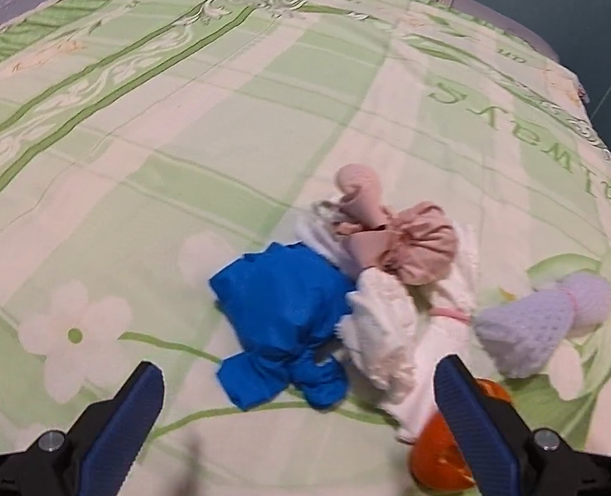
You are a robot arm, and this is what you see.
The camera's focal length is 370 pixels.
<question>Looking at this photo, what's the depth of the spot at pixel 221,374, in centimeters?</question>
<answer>About 17.6 centimeters</answer>
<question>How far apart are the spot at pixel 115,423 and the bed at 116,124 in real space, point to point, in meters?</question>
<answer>About 0.299 meters</answer>
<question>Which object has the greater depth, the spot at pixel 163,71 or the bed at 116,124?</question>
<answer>The spot at pixel 163,71</answer>
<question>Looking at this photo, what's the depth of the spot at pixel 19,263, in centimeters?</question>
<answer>About 19.0 centimeters</answer>
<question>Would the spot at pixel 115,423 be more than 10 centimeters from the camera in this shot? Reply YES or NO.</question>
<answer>NO</answer>
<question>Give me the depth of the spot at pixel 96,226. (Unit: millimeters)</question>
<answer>About 223 millimeters</answer>
